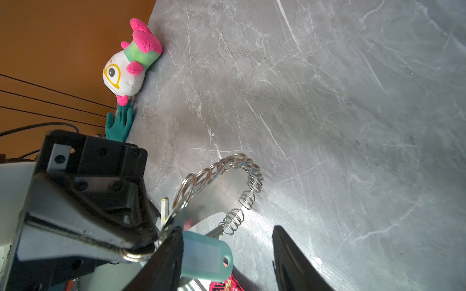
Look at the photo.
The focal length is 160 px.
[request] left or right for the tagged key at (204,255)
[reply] For the tagged key at (204,255), it's left.
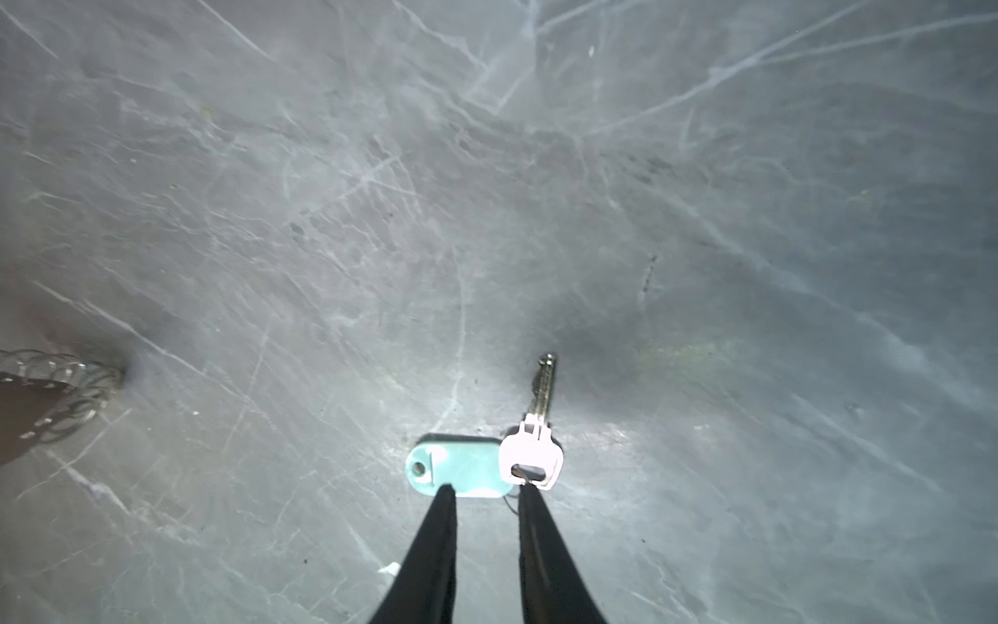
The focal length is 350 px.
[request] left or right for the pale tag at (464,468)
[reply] For the pale tag at (464,468), it's left.
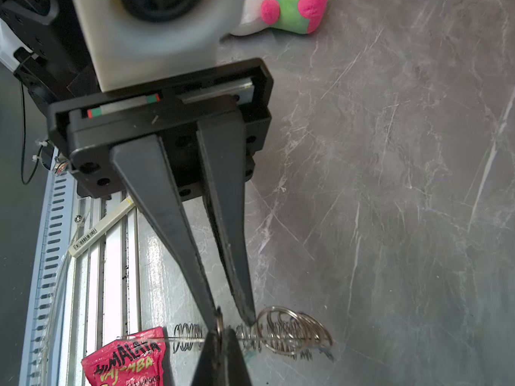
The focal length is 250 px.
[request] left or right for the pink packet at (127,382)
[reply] For the pink packet at (127,382), it's left.
